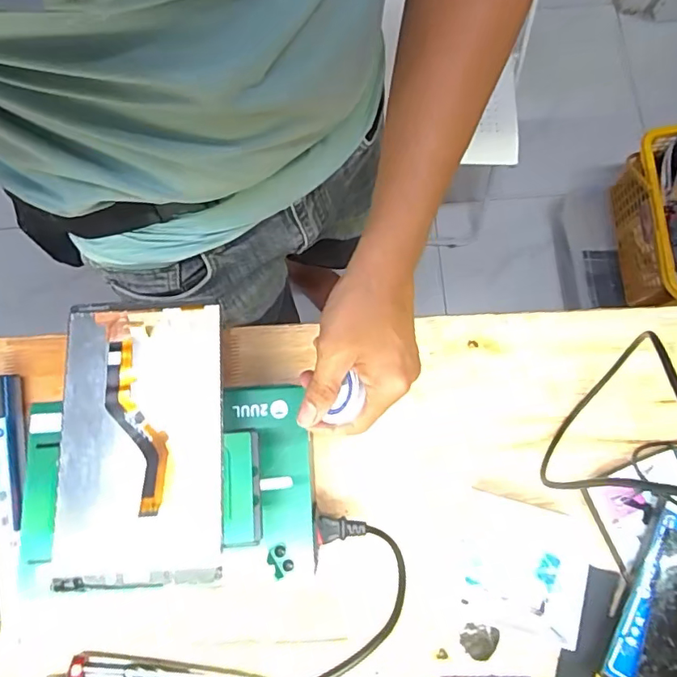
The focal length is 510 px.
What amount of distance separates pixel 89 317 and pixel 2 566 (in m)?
0.262

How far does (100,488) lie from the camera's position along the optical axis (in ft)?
1.206

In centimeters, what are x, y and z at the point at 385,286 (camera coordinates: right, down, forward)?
(3.0, -3.4, 32.3)

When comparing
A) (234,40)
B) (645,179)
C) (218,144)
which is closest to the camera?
(234,40)

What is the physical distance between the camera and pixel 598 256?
1075mm

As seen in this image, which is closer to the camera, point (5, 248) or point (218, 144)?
point (218, 144)

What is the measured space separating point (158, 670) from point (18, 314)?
43.81 inches

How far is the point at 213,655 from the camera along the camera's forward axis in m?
0.455

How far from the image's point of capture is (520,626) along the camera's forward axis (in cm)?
45.8

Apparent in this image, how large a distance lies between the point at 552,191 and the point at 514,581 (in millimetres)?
1122

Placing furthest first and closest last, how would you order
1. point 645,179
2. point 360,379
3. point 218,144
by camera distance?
point 645,179 > point 360,379 > point 218,144

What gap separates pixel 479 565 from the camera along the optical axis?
0.470 m

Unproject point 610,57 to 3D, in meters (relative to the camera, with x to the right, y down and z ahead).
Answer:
(0.737, -0.763, 1.322)

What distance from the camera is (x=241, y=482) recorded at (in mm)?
369

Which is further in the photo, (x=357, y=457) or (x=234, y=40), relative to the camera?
(x=357, y=457)

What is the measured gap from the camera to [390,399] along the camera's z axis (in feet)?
1.098

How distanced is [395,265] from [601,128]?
4.247ft

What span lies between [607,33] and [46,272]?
5.379 ft

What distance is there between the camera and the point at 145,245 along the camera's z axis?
402 mm

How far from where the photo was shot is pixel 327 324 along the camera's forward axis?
330 mm

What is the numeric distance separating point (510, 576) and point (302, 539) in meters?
0.206

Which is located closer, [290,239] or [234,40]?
[234,40]

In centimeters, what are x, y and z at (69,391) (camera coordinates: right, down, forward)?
(-19.8, 3.8, 38.1)
